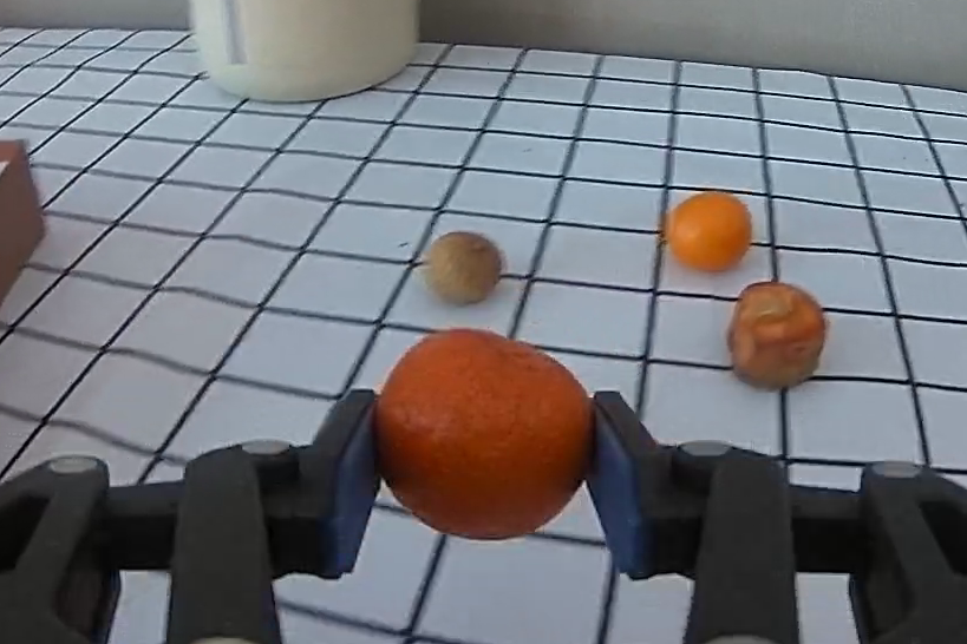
### Between the claim that the pale brownish fruit at (x=463, y=267) is further left than the small bright orange fruit at (x=709, y=231) and the claim that the small bright orange fruit at (x=709, y=231) is further left than the pale brownish fruit at (x=463, y=267), which is correct, the second claim or the first claim?
(a) the first claim
(b) the second claim
a

### Which side of the shrivelled orange-brown fruit at (x=779, y=335), right or left in the camera view, faces away from the pale brownish fruit at (x=463, y=267)?
(a) right
(b) left
a

### If detections are sorted by top-left-origin y in descending order, which comes first, the shrivelled orange-brown fruit at (x=779, y=335) or the small bright orange fruit at (x=709, y=231)?
(a) the shrivelled orange-brown fruit
(b) the small bright orange fruit
a

### To put the small bright orange fruit at (x=709, y=231) at the image centre by sliding the object itself, should it move left or right?
(a) right
(b) left
b

